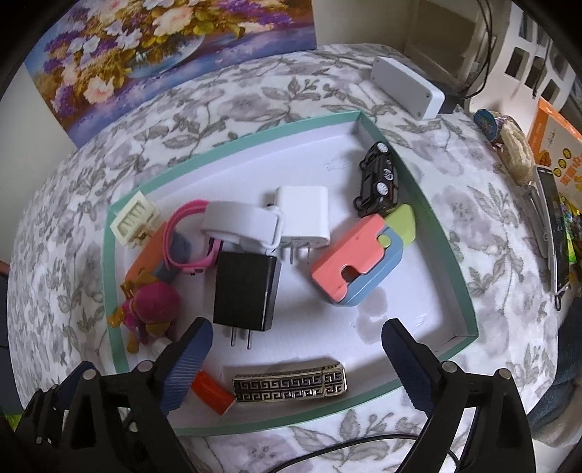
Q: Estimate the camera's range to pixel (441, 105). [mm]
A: By my estimate, pixel (441, 105) is 205 mm from the camera.
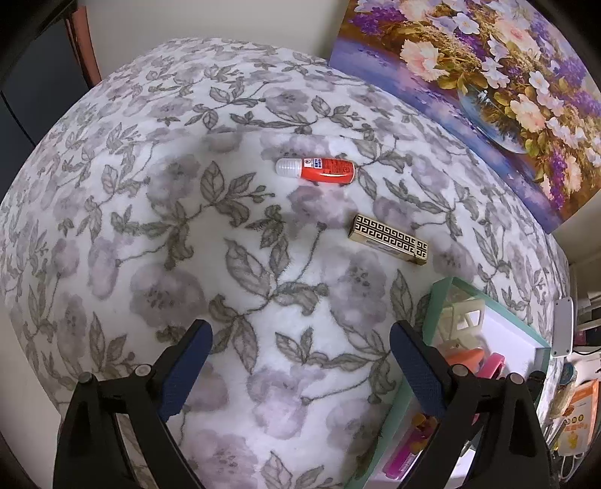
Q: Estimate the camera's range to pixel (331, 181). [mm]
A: By my estimate, pixel (331, 181) is 214 mm from the camera.
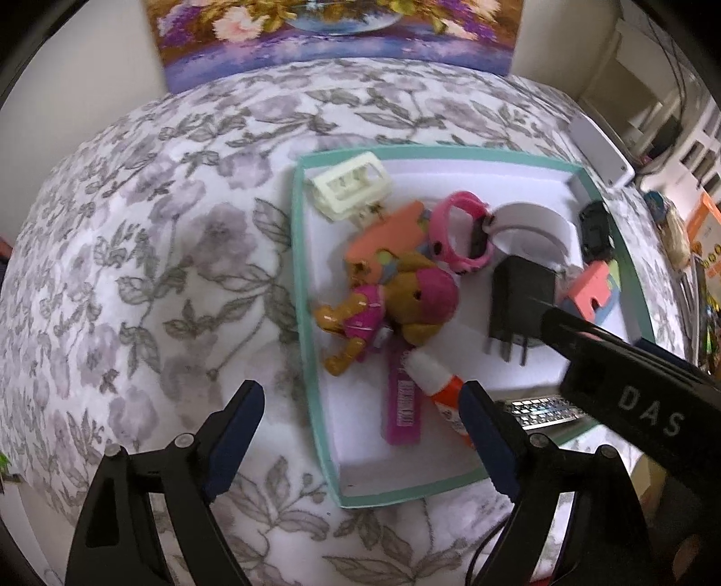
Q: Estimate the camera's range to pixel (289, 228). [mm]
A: By my estimate, pixel (289, 228) is 196 mm from the camera.
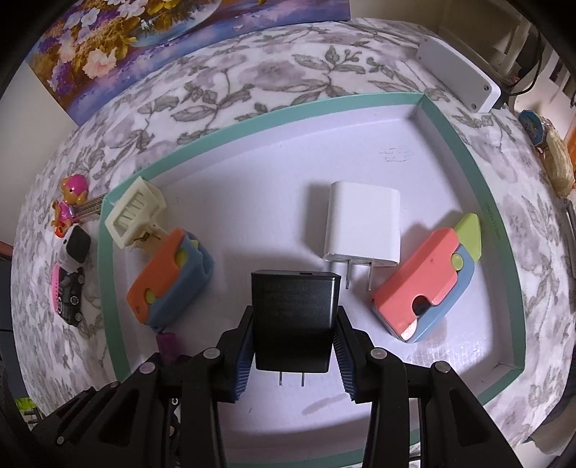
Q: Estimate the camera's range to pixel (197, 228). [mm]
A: By my estimate, pixel (197, 228) is 150 mm from the camera.
